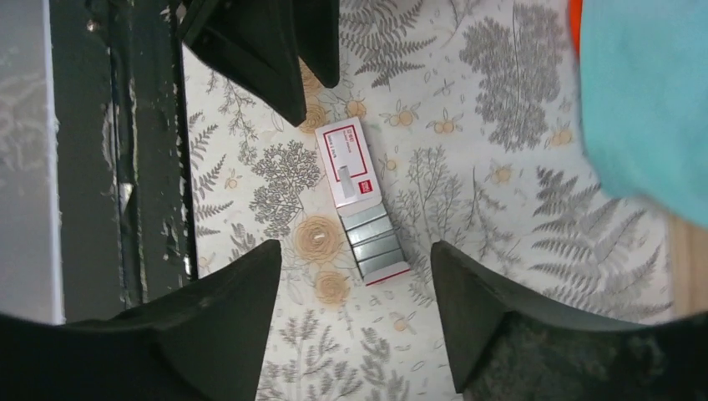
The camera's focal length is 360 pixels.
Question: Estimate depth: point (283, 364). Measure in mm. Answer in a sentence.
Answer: The distance from the camera to point (283, 364) is 298 mm.

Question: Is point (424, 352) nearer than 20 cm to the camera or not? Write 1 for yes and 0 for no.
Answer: 0

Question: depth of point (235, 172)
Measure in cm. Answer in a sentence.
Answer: Along the camera's viewing axis, point (235, 172) is 31.9 cm out.

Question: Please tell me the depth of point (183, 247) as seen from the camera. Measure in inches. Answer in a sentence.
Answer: Seen from the camera, point (183, 247) lies at a depth of 12.4 in.

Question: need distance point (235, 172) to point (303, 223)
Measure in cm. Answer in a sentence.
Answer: The distance from point (235, 172) to point (303, 223) is 7.6 cm.

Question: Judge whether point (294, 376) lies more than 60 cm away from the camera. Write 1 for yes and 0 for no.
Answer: 0

